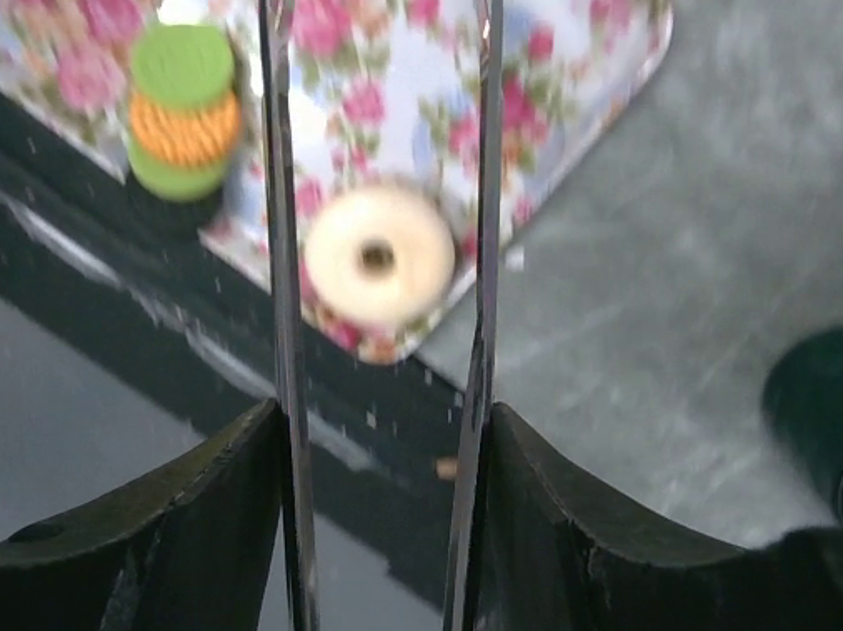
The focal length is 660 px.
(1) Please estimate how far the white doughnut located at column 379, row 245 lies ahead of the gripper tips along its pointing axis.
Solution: around 13.8cm
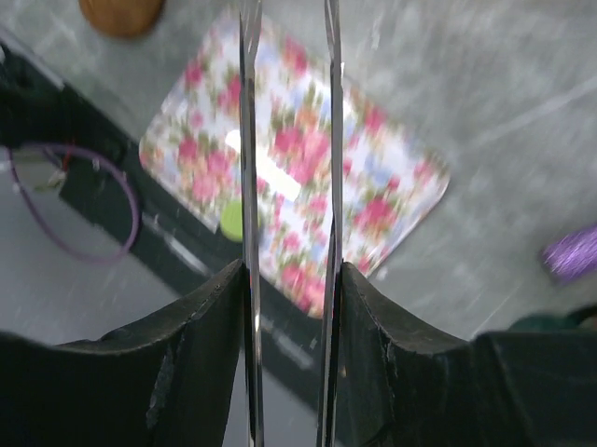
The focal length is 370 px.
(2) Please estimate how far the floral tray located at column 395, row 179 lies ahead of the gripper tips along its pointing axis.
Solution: around 19.8cm
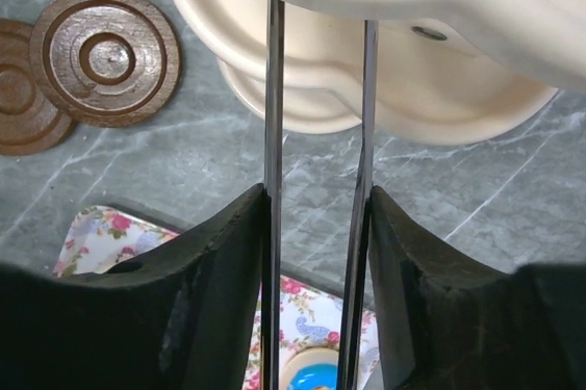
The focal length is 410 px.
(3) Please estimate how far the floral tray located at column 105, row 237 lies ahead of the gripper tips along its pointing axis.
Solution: around 8.2cm
